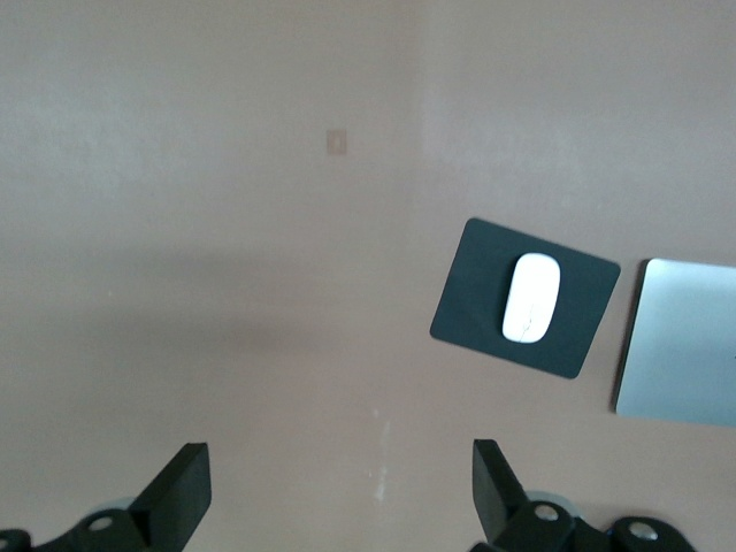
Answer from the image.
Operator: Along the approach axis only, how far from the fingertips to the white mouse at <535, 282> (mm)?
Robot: 384 millimeters
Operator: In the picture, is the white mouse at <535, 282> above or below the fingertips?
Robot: above
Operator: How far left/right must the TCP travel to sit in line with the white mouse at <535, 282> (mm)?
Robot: 210 millimeters right
